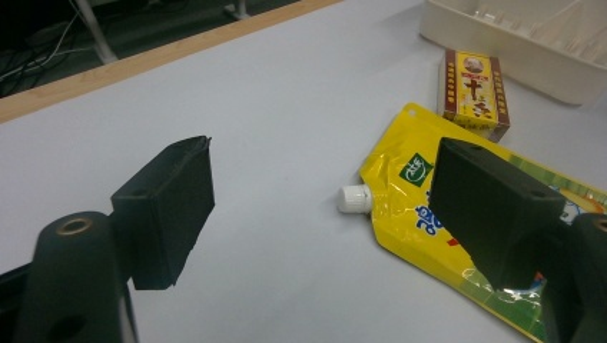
Does a 1.4 inches opening suffice to grasp the white cap across its width? Answer yes or no.
Yes.
Which one is less deep in the scene, the small box or the white cap?
The white cap.
How far does the seaweed bag lie from the point of view of this shot? Give it in inches.
8.7 inches.
